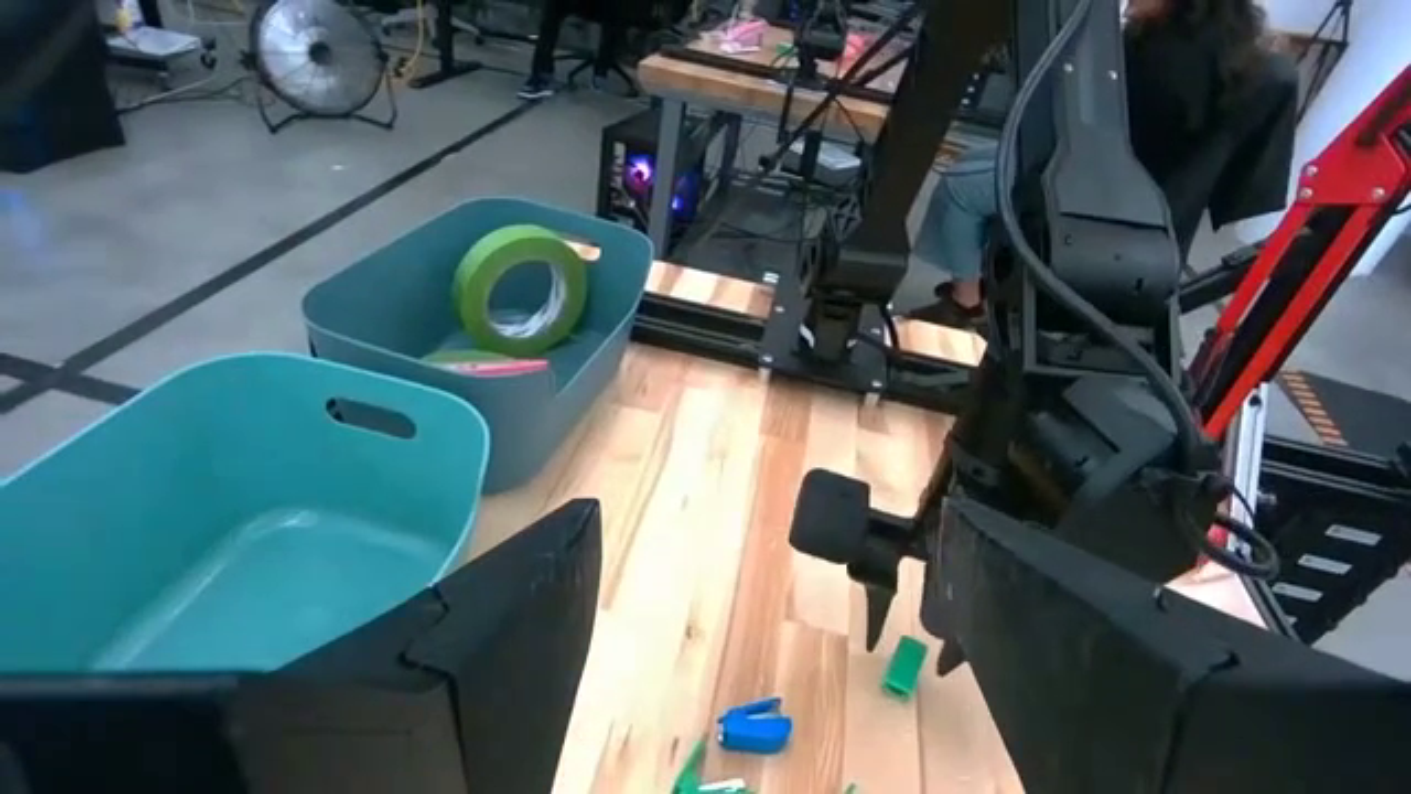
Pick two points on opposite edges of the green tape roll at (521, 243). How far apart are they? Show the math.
True size ≈ 11.9 cm
Edges: (453, 291), (585, 291)
Size in pixels = 585 - 453 = 132 px
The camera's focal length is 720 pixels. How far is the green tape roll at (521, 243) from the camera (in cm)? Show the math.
Distance from the camera = focal length · true size / size in pixels = 720 · 11.9 / 132 = 64.9 cm
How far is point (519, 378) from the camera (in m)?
0.45
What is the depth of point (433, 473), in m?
0.44
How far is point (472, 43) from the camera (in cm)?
437.6
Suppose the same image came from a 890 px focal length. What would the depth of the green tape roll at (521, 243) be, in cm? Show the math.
Distance from the camera = focal length · true size / size in pixels = 890 · 11.9 / 132 = 80.2 cm
